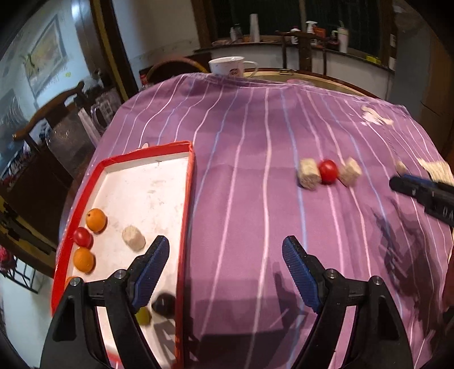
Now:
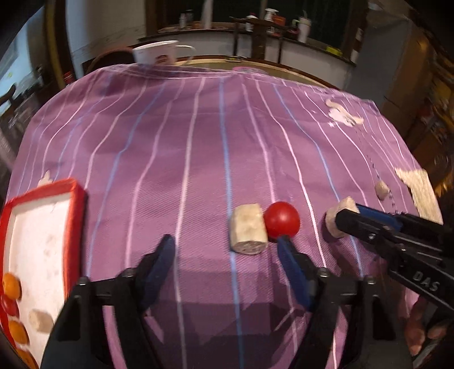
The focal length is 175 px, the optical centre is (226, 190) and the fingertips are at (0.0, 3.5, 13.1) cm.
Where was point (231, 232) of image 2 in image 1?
[299, 173]
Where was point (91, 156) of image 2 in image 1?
[194, 133]
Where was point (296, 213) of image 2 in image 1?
[336, 168]
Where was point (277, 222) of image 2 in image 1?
[326, 168]
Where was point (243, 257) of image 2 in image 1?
[306, 190]
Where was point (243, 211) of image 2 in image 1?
[305, 161]
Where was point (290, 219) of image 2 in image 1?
[333, 169]
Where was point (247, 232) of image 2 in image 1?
[309, 170]
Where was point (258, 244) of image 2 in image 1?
[315, 179]
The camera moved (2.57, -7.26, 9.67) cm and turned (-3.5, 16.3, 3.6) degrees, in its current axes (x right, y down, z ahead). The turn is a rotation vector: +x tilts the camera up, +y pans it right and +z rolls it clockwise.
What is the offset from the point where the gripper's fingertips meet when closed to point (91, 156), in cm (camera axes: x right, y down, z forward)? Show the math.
Match in image 1: (194, 133)
Lens distortion: too large to triangulate
Estimated depth ≈ 17.5 cm
Right of the camera ≈ -17.7 cm
Down from the camera ≈ -4.4 cm
Offset = (right, down, depth) - fingertips = (-17.7, -4.4, 17.5) - (0.0, 3.5, 13.1) = (-17.7, -7.9, 4.4) cm
Would closing now pinch that exact spot? no
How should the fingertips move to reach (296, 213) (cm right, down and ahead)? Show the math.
Match in image 1: (336, 168)
Lens distortion: too large to triangulate
Estimated depth ≈ 13.4 cm
Right of the camera ≈ 5.7 cm
Down from the camera ≈ 1.9 cm
Offset = (right, down, depth) - fingertips = (5.7, 1.9, 13.4) - (0.0, 3.5, 13.1) = (5.7, -1.6, 0.3) cm
Would closing now pinch that exact spot? no
